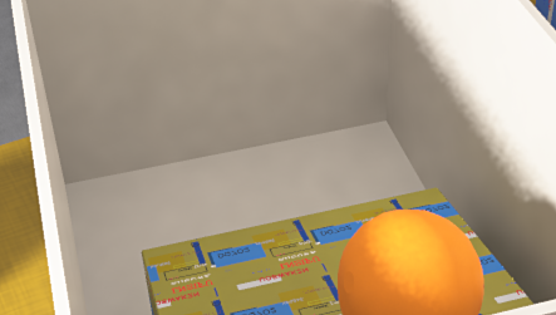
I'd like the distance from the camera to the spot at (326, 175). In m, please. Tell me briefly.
Estimated at 0.769 meters.
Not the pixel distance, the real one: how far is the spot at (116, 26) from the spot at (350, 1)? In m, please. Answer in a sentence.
I get 0.165 meters.
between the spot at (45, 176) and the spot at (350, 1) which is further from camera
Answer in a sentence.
The spot at (350, 1) is more distant.
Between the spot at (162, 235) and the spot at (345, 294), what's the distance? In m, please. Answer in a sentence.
My estimate is 0.251 meters.
